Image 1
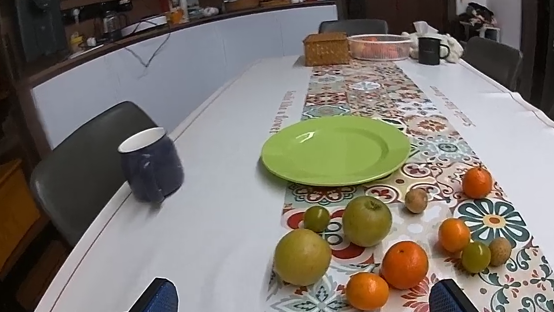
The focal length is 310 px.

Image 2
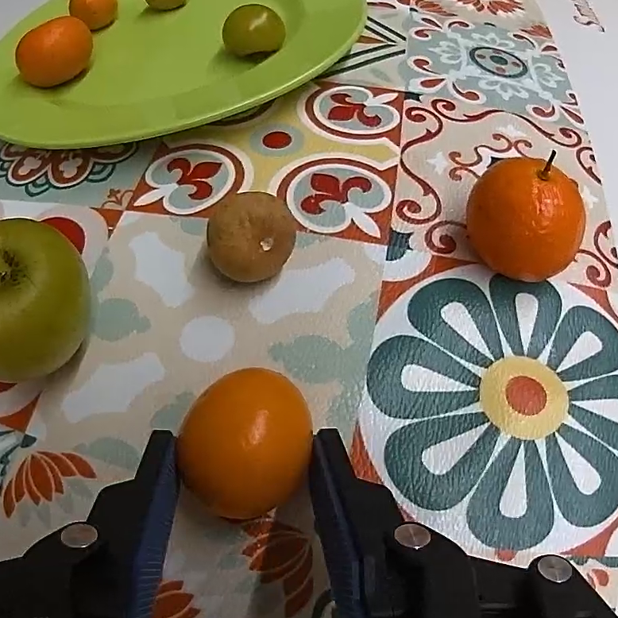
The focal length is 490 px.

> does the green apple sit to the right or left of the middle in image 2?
left
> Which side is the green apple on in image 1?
right
